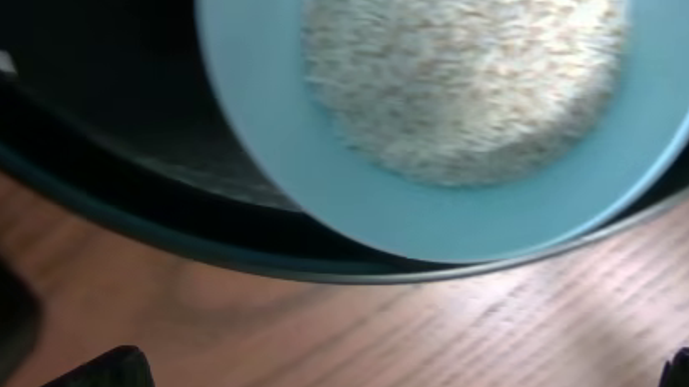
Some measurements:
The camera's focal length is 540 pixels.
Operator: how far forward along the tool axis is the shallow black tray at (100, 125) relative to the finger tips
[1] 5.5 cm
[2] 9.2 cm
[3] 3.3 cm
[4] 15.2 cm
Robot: 2
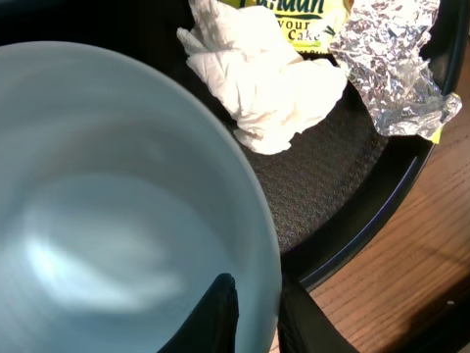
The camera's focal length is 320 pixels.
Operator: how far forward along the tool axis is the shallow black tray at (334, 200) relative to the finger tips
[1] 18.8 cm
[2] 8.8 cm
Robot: 2
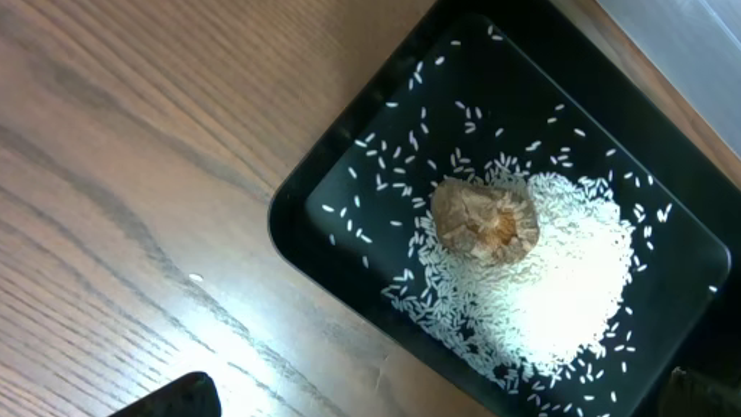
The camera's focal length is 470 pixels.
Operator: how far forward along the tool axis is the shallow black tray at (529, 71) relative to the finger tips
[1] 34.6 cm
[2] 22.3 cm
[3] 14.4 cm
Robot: 2
